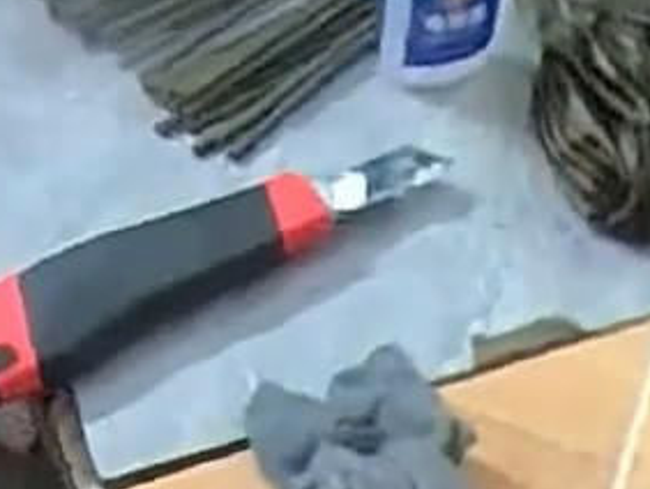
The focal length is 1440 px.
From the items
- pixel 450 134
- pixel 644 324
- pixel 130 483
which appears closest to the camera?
pixel 130 483

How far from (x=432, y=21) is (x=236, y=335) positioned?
0.137m

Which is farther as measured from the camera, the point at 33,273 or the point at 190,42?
the point at 190,42

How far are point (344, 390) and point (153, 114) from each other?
144mm

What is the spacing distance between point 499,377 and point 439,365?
2.0 centimetres

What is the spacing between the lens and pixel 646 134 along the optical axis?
1.643ft

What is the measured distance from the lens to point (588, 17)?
559 mm

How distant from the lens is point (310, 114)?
0.519 metres

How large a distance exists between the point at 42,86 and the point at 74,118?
0.064 ft

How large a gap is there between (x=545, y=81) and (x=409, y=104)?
2.02 inches

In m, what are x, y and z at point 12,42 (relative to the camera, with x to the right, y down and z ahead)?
(-0.119, -0.077, 0.545)

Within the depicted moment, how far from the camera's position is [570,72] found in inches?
20.37

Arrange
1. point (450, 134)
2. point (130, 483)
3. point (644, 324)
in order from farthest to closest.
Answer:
point (450, 134), point (644, 324), point (130, 483)

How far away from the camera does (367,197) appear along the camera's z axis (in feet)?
1.623

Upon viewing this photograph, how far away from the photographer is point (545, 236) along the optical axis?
0.495m

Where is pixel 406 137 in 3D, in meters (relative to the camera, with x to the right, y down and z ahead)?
(0.029, -0.038, 0.509)

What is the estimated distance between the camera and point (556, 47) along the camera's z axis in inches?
21.27

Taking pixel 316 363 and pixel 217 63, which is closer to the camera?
pixel 316 363

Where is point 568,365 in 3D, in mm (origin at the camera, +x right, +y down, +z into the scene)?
(78, 39, 460)

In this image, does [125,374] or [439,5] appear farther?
[439,5]

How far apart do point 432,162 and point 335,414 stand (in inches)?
4.53

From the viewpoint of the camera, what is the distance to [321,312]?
0.468 meters

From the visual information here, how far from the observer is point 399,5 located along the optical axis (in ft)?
1.695
